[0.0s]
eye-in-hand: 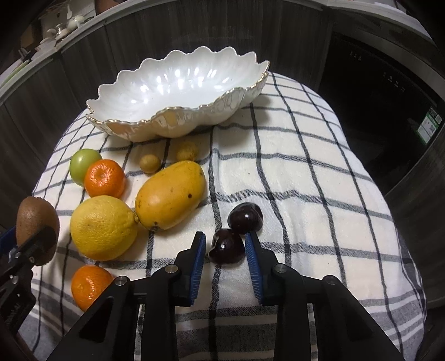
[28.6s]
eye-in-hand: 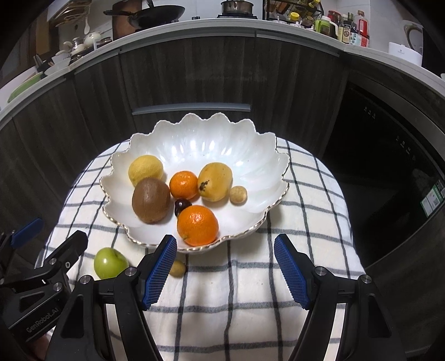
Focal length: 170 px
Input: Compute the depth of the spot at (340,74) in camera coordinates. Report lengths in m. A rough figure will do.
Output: Maybe 0.48 m.
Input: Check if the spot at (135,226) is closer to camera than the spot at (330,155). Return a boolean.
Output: True
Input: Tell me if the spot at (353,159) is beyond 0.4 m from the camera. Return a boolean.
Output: True
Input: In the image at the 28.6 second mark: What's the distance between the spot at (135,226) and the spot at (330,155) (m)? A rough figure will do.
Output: About 0.83 m, straight-line.
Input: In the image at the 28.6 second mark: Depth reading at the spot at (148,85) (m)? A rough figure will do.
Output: 0.62 m.
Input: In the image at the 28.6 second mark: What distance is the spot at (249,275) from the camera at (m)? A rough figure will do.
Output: 0.20 m from the camera.
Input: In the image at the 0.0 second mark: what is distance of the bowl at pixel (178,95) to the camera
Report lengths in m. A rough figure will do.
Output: I'd say 0.27 m.
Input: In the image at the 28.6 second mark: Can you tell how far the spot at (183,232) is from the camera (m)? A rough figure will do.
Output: 0.18 m or so.
